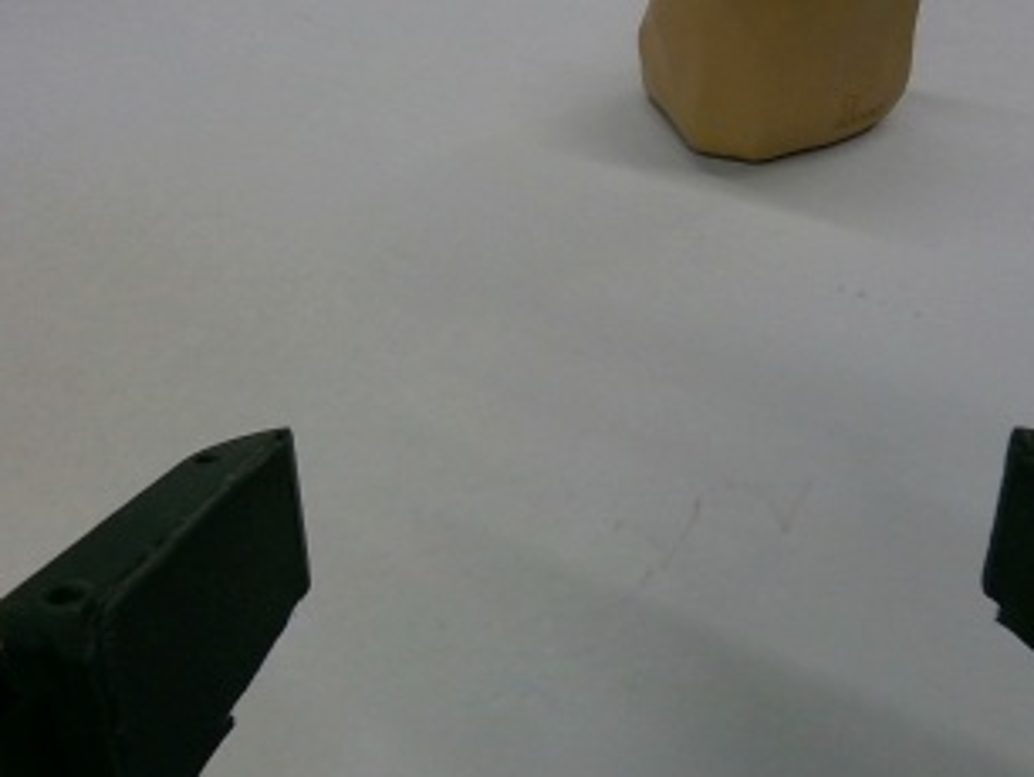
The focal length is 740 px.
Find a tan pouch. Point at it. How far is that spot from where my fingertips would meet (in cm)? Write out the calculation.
Where the fingertips would meet: at (634, 447), depth ~ 11.2 cm
Tan pouch: at (775, 76), depth ~ 20.2 cm
Forward = object depth - fingertip depth = 20.2 - 11.2 = 9.0 cm
Right of the fingertips ~ 4.6 cm
Down from the fingertips ~ -9.7 cm
Distance = sqrt(forward**2 + right**2 + down**2) = sqrt(9.0**2 + 4.6**2 + (-9.7)**2) = 14.0 cm
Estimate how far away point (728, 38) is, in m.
0.196
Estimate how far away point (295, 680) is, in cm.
13.5
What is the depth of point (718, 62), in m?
0.202
